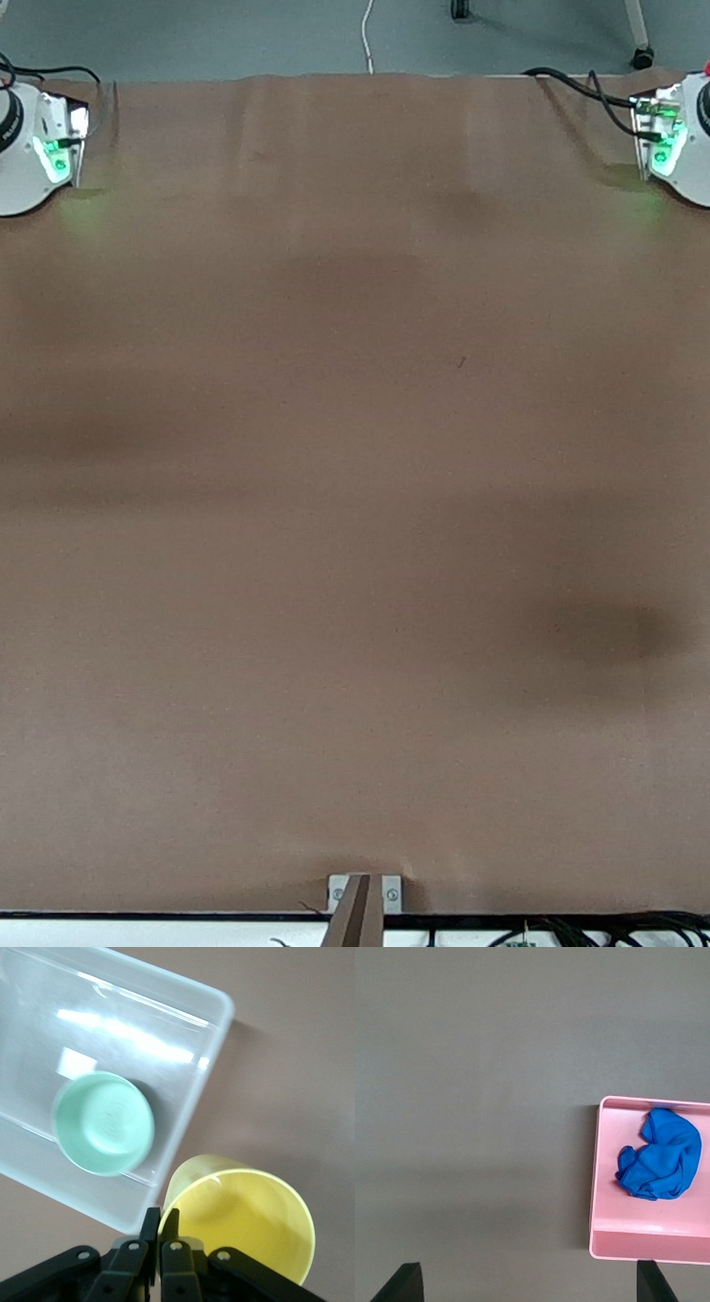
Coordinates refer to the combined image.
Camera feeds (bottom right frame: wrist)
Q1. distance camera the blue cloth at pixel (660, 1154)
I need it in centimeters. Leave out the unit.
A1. 59.2

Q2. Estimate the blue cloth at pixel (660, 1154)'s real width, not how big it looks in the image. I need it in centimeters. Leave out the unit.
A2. 9.8

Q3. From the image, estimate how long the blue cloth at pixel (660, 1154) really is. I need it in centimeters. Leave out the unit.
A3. 15.4

